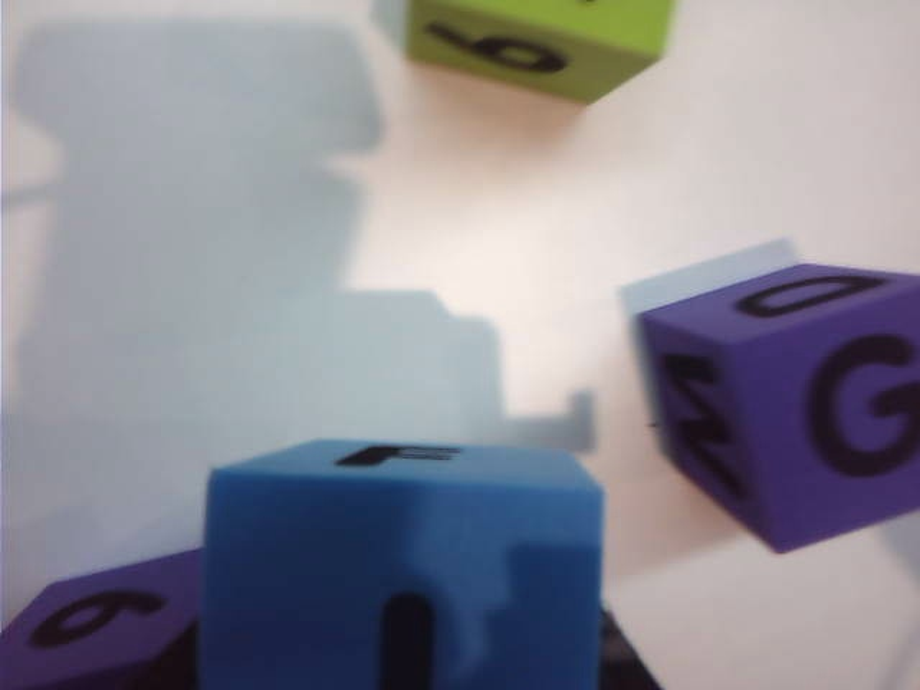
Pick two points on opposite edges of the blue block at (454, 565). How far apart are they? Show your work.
True span ≈ 4.7 cm
Endpoints: (206, 565), (600, 565)
Span in pixels = 600 - 206 = 394 px
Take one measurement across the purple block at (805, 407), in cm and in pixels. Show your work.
True span ≈ 6.9 cm
Endpoints: (771, 274), (838, 534)
Span in pixels = √((838 - 771)² + (534 - 274)²) = 268 px
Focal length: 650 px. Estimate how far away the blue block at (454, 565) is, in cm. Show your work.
Depth = focal length · true span / span in pixels = 650 · 4.7 / 394 = 7.8 cm
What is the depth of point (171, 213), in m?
0.166
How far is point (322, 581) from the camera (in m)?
0.079
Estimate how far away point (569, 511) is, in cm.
8.0
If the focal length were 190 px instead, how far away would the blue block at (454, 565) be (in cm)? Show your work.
Depth = focal length · true span / span in pixels = 190 · 4.7 / 394 = 2.3 cm
